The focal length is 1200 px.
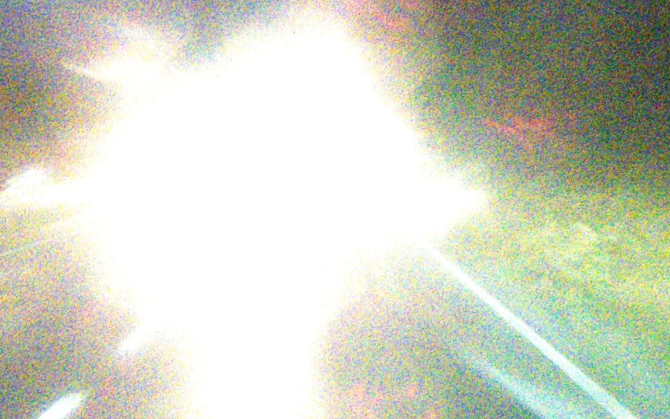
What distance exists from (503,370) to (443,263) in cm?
887

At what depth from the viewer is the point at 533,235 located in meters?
19.9

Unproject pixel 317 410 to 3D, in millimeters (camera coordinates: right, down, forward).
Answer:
(-109, 1166, 7392)

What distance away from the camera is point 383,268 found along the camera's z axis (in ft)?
55.7

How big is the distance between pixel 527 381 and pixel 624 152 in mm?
15144

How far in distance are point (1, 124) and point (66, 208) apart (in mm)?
6604

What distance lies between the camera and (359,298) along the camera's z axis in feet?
44.3

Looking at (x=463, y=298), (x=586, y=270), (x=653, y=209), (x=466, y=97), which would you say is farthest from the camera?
(x=466, y=97)

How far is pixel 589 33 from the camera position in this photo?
2750 cm

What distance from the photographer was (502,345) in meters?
9.98

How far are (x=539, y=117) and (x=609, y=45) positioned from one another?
5075mm

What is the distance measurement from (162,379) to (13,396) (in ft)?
3.56

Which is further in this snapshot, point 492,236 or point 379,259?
point 492,236

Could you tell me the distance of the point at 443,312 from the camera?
12.3 meters

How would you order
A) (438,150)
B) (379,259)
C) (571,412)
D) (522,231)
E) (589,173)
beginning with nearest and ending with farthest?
(571,412), (379,259), (522,231), (589,173), (438,150)

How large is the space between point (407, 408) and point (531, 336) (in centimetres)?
326

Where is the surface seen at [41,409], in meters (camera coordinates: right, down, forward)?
(-1.74, 1.13, 7.26)

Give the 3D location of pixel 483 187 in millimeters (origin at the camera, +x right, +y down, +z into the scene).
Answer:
(3717, -521, 30047)

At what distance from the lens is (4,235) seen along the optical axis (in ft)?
74.0

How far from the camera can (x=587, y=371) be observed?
8.78 meters

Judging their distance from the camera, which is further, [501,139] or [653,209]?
[501,139]

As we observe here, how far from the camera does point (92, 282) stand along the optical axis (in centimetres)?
1455

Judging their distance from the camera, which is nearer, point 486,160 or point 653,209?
point 653,209
